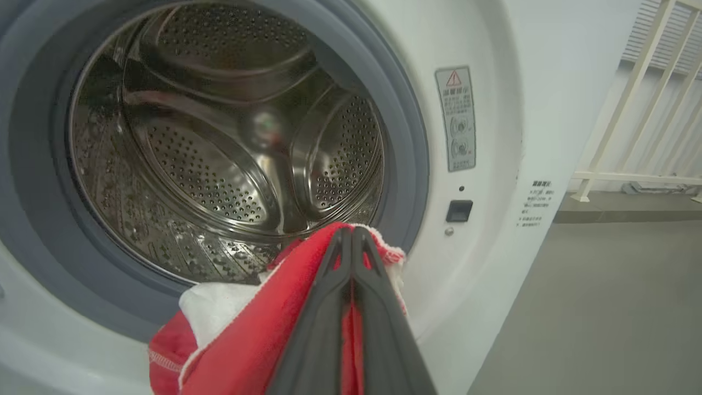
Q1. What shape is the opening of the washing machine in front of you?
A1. The opening is round.

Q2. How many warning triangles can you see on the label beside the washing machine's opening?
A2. There is one warning triangle on the label.

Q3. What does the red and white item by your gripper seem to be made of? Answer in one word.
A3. Fabric

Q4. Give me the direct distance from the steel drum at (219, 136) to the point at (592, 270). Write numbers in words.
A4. One hundred thirty-four centimetres.

